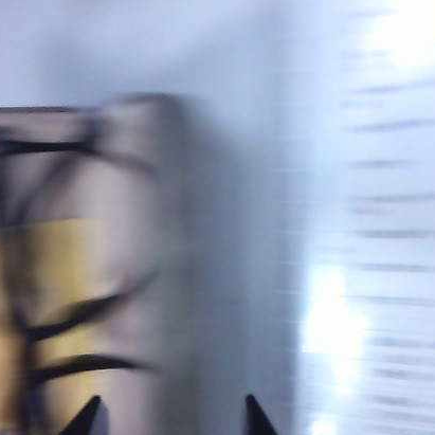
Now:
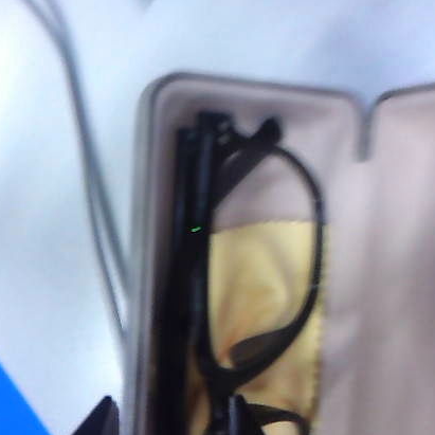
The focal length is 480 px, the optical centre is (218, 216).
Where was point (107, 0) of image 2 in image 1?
out of view
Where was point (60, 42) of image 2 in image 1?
out of view
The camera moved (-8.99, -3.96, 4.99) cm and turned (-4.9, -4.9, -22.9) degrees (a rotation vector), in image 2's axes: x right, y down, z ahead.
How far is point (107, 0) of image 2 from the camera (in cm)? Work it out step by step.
Same point in image 1: out of view, so can't triangulate
Depth by eye: about 18.5 cm
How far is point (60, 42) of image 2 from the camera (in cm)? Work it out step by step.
Same point in image 1: out of view, so can't triangulate
Depth by eye: about 19.8 cm
